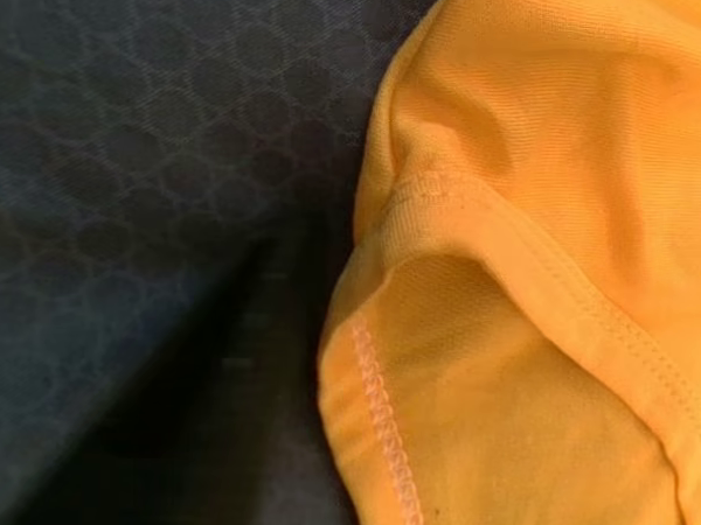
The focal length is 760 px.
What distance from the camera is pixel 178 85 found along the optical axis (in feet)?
0.355

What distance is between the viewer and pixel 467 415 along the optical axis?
0.128 meters

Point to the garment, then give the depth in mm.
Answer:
[679,68], 128 mm

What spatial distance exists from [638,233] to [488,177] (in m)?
0.031

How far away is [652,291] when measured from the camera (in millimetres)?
134

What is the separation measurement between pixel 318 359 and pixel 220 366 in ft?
0.123

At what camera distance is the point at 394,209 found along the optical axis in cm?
11.4

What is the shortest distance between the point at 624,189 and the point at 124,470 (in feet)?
0.302

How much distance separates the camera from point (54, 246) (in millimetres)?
107

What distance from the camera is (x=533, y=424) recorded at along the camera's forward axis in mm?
130

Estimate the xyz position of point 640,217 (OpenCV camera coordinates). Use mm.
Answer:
(52, -8, 129)

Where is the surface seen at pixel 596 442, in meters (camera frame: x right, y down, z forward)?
(0.044, 0.033, 0.133)

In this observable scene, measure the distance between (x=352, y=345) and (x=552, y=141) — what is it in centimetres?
4.7

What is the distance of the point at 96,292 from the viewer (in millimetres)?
110

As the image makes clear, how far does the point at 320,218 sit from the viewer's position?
0.393 ft
